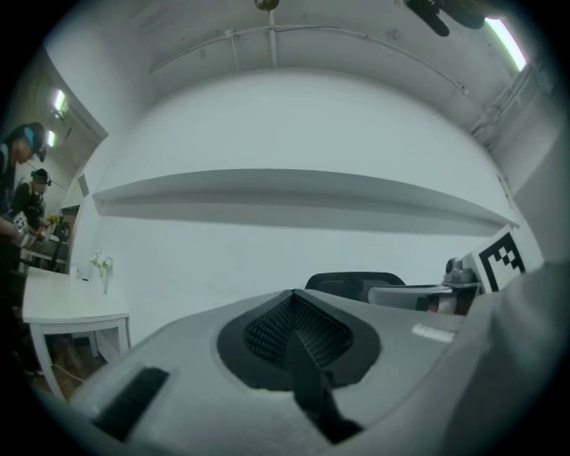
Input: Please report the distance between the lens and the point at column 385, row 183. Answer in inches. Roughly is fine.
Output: Approximately 18 in.
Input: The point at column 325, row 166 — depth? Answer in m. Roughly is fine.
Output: Its depth is about 0.46 m.
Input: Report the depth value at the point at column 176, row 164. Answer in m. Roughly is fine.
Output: 0.50 m or so.
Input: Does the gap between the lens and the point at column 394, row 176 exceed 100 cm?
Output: No.
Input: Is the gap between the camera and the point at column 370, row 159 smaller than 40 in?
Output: Yes.
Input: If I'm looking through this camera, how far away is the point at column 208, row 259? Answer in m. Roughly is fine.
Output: I'd say 0.53 m.
